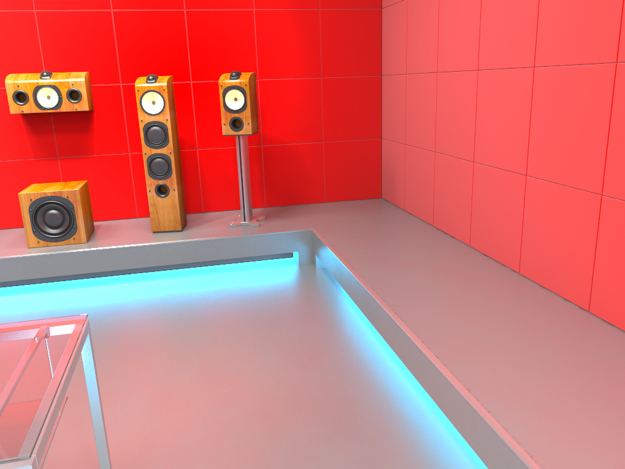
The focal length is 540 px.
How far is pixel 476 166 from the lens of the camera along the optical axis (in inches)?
120

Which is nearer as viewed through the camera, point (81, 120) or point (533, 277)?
point (533, 277)

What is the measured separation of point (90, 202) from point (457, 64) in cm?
261

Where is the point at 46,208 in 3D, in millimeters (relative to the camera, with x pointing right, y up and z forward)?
(-1697, 166, 3469)

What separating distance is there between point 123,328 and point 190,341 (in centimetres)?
42

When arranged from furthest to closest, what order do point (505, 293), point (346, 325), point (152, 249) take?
point (152, 249) > point (346, 325) > point (505, 293)

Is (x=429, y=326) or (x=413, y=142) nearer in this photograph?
(x=429, y=326)

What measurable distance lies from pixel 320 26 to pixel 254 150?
42.0 inches

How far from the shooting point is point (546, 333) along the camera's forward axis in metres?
2.11

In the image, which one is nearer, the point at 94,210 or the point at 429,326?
the point at 429,326

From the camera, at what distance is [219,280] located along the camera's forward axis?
3.53 metres

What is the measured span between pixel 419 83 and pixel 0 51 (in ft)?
9.40

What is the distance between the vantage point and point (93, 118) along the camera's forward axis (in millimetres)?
3957

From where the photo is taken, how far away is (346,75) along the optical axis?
169 inches

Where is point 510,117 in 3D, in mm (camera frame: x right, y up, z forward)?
(984, 580, 2700)

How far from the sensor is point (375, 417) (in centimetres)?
204

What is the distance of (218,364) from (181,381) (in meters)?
0.19

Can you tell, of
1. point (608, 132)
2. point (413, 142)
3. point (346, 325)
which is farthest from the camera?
point (413, 142)

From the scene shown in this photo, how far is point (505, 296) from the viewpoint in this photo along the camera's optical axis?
248 cm

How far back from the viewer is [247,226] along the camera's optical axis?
385 cm

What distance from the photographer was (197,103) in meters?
4.10

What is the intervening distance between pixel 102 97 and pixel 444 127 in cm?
242

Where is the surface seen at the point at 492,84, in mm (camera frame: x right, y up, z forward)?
(937, 779, 2826)
